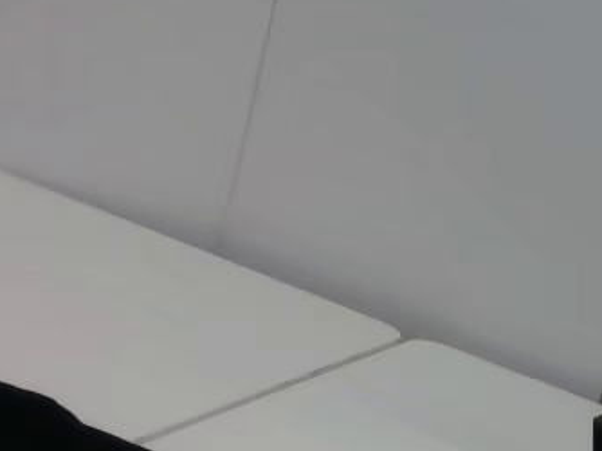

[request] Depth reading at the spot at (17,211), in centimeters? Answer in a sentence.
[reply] The depth is 101.9cm.
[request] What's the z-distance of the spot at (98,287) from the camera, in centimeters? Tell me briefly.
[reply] Maybe 86.0cm.
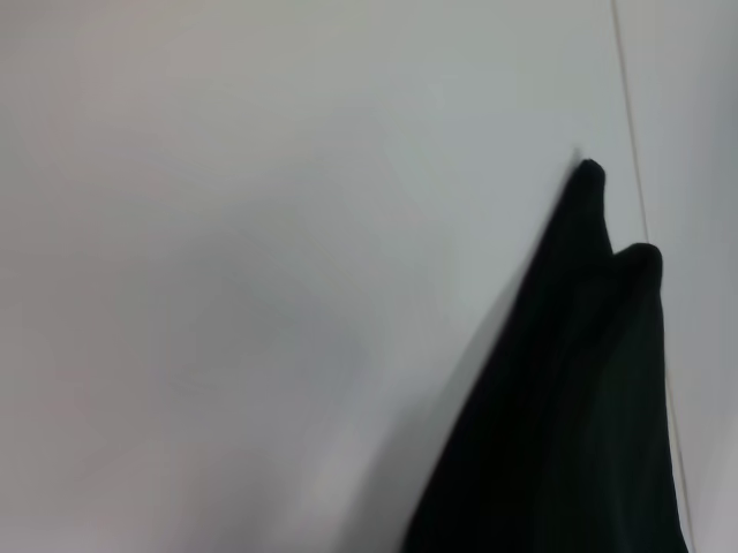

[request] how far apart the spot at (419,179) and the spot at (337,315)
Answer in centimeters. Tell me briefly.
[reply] Approximately 5.2cm.
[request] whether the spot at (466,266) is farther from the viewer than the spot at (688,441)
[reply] nope
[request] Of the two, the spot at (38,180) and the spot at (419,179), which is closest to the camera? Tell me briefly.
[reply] the spot at (38,180)
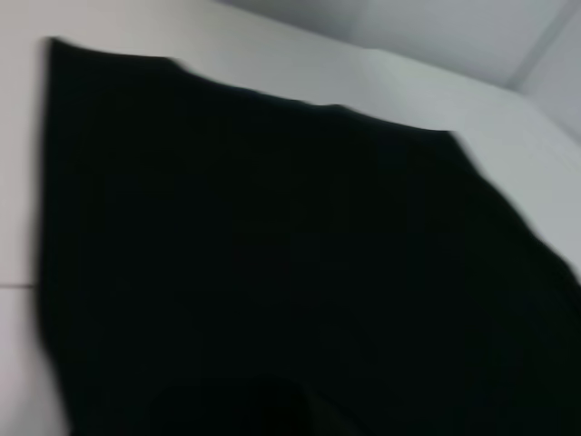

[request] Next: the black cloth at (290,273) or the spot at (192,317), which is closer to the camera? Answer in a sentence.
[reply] I'd say the spot at (192,317).
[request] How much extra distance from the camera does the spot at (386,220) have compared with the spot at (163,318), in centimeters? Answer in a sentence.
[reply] Depth difference is 20.3cm.
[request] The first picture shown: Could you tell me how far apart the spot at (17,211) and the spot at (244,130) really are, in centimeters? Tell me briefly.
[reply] roughly 22.3cm
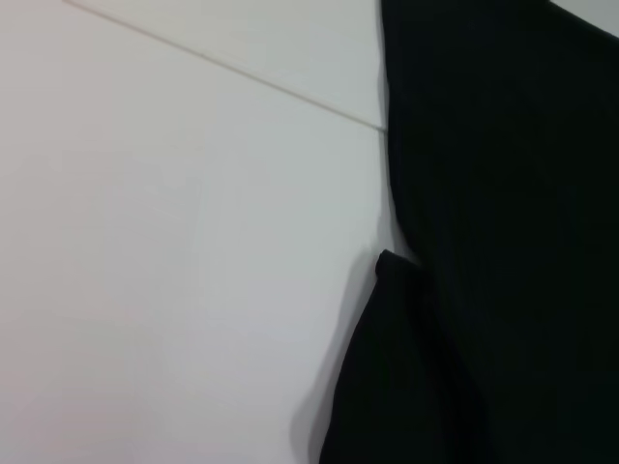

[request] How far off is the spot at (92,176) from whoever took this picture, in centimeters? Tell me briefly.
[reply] Estimated at 25.1cm.
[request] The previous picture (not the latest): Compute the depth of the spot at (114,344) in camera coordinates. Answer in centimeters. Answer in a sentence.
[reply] The depth is 30.0cm.
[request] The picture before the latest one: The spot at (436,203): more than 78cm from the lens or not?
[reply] nope
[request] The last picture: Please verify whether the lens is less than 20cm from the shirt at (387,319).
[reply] nope
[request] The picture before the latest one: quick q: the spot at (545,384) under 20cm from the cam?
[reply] nope
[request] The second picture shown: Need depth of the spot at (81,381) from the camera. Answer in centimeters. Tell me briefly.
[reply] Estimated at 11.2cm.
